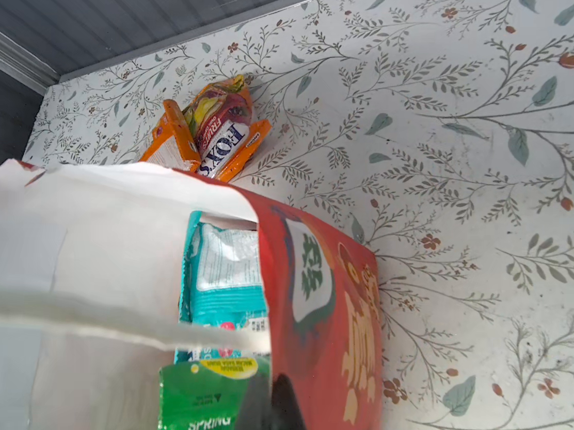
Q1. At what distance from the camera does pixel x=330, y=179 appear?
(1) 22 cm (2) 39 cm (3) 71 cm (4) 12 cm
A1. (2) 39 cm

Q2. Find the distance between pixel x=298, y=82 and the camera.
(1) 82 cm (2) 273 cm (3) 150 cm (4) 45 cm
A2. (4) 45 cm

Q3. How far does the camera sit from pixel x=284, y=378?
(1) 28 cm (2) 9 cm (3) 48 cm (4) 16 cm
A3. (2) 9 cm

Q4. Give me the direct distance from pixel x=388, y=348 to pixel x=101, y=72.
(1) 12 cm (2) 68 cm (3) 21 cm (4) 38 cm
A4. (2) 68 cm

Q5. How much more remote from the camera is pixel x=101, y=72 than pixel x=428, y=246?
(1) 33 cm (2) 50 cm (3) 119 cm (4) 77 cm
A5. (1) 33 cm

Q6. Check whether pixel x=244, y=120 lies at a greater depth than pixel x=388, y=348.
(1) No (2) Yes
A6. (2) Yes

